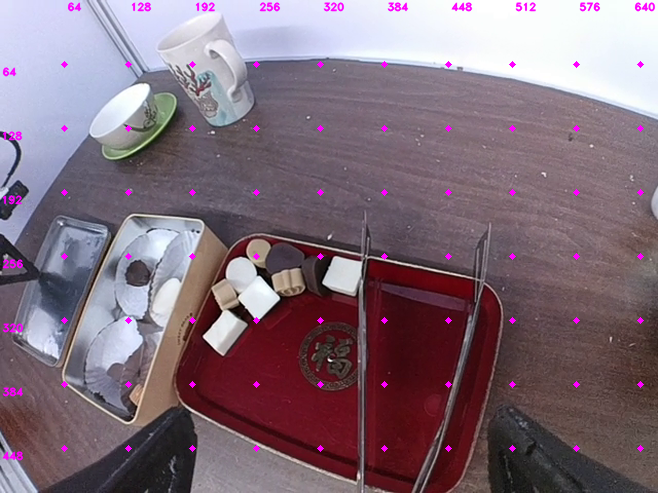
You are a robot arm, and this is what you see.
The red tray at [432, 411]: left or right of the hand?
right
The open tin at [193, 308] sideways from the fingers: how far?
left by 125 mm
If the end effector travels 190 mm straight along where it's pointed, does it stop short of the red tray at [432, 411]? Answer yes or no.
no
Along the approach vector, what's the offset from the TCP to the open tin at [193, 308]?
about 175 mm
